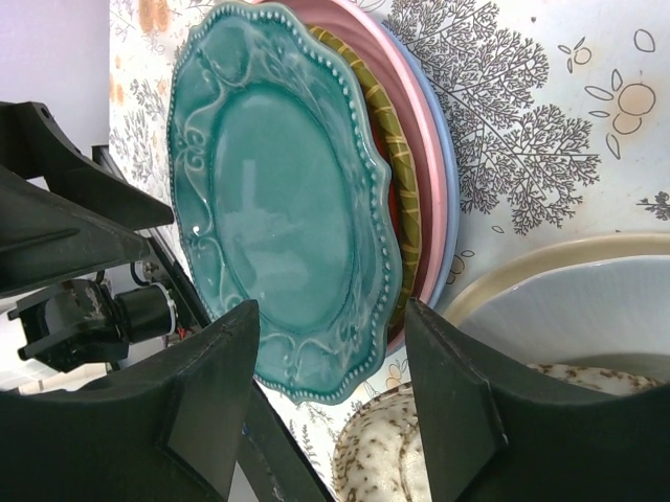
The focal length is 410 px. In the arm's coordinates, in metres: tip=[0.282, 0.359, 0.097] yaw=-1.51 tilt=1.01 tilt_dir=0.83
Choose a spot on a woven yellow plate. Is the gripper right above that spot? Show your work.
Woven yellow plate: pixel (401, 159)
Spot straight below the gripper: (369, 296)
Offset right in the picture ≈ 0.004 m
Offset up in the picture ≈ 0.053 m
Picture right, in the arm's axes = (cos(yaw), sin(yaw)) = (cos(-1.51), sin(-1.51)) = (0.061, -0.998)
Picture up, in the arm's axes = (-sin(yaw), cos(yaw)) = (0.998, 0.061)
Move = offset right × picture right + offset up × picture up = 0.004 × (0.061, -0.998) + 0.053 × (0.998, 0.061) = (0.053, -0.001) m
Goal = tip + move = (0.282, 0.359) + (0.053, -0.001) = (0.335, 0.358) m
Length of the move = √(0.053² + (-0.001)²) = 0.053 m
Lined up (within 0.02 m)? 0.053 ≥ 0.02, so no
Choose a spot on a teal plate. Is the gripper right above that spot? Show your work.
Teal plate: pixel (280, 177)
Spot straight below the gripper: (369, 296)
Offset right in the picture ≈ -0.071 m
Offset up in the picture ≈ 0.044 m
Picture right, in the arm's axes = (cos(yaw), sin(yaw)) = (cos(-1.51), sin(-1.51)) = (0.061, -0.998)
Picture up, in the arm's axes = (-sin(yaw), cos(yaw)) = (0.998, 0.061)
Move = offset right × picture right + offset up × picture up = -0.071 × (0.061, -0.998) + 0.044 × (0.998, 0.061) = (0.040, 0.074) m
Goal = tip + move = (0.282, 0.359) + (0.040, 0.074) = (0.322, 0.433) m
Length of the move = √(0.040² + 0.074²) = 0.084 m
Lined up (within 0.02 m)? 0.084 ≥ 0.02, so no
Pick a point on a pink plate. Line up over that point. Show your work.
Pink plate: pixel (338, 16)
Spot straight below the gripper: (369, 296)
Offset right in the picture ≈ -0.030 m
Offset up in the picture ≈ 0.111 m
Picture right, in the arm's axes = (cos(yaw), sin(yaw)) = (cos(-1.51), sin(-1.51)) = (0.061, -0.998)
Picture up, in the arm's axes = (-sin(yaw), cos(yaw)) = (0.998, 0.061)
Move = offset right × picture right + offset up × picture up = -0.030 × (0.061, -0.998) + 0.111 × (0.998, 0.061) = (0.109, 0.037) m
Goal = tip + move = (0.282, 0.359) + (0.109, 0.037) = (0.391, 0.396) m
Length of the move = √(0.109² + 0.037²) = 0.115 m
Lined up before moving (within 0.02 m)? 0.115 ≥ 0.02, so no
